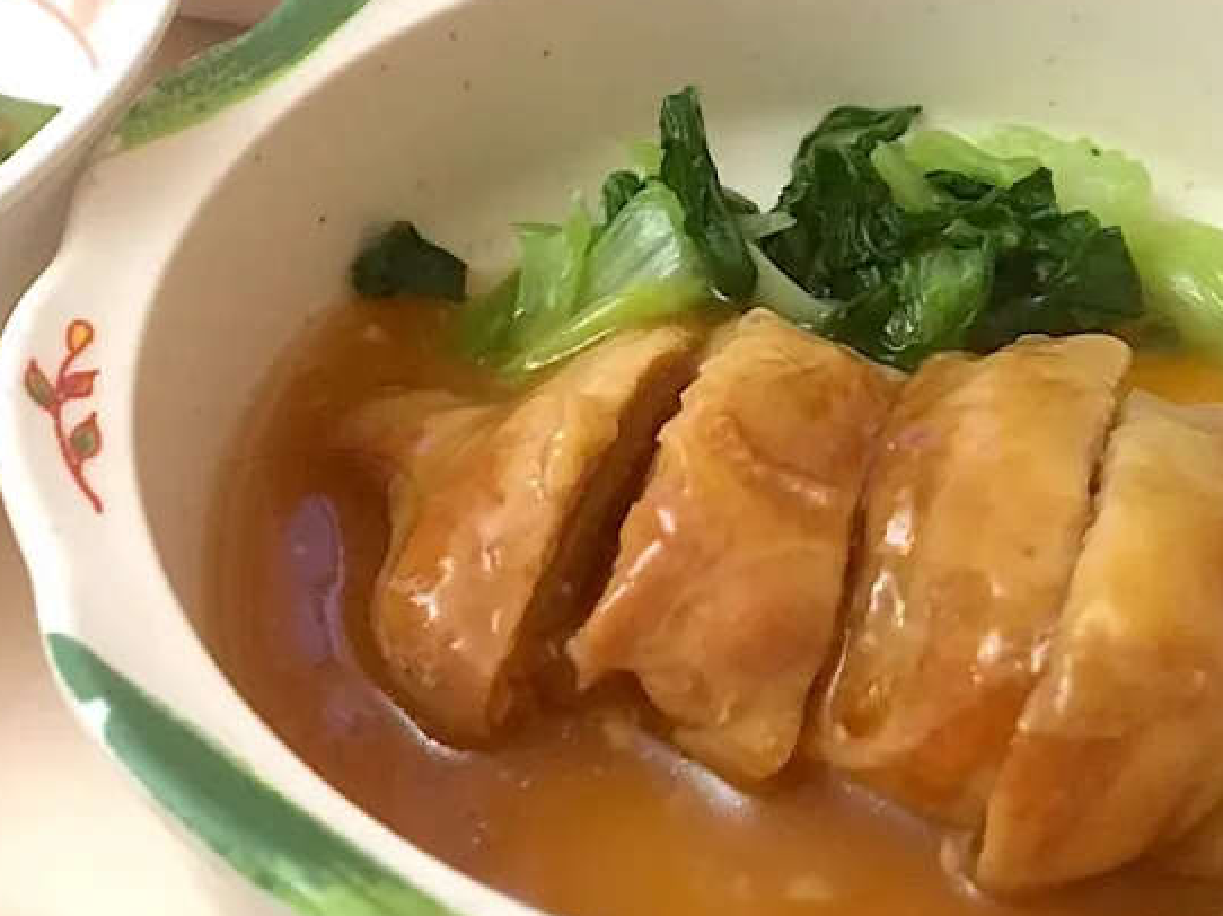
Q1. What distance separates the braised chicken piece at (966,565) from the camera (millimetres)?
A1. Approx. 257 millimeters

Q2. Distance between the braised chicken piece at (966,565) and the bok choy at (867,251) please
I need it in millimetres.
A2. Approx. 56 millimeters

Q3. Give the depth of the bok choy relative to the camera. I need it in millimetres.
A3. Approx. 306 millimeters

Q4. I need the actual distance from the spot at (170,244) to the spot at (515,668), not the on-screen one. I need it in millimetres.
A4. Approx. 50 millimeters

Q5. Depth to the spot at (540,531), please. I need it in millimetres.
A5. Approx. 269 millimeters

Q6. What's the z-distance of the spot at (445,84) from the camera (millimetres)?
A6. Approx. 308 millimeters

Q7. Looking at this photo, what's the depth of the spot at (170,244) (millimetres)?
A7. Approx. 276 millimeters

